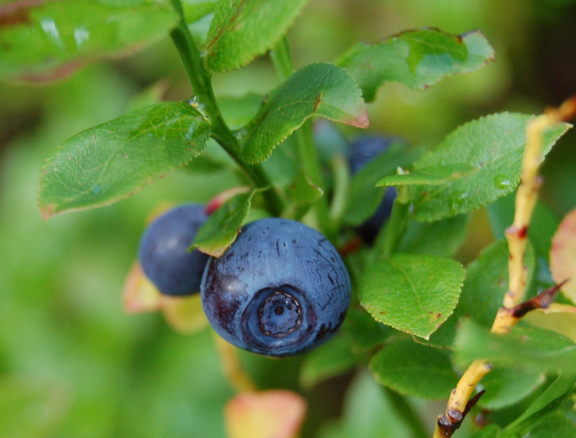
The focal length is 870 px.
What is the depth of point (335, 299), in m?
0.05
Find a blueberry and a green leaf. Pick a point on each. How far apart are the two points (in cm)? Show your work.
Blueberry: at (277, 289), depth ≈ 5.2 cm
Green leaf: at (121, 157), depth ≈ 4.8 cm
Difference in the image plane ≈ 1.1 cm
Depth difference = 5.2 - 4.8 = 0.4 cm
Total distance = √(difference in the image plane² + depth difference²) = √(1.1² + 0.4²) = 1.2 cm
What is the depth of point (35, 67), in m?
0.05
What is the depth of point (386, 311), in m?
0.05
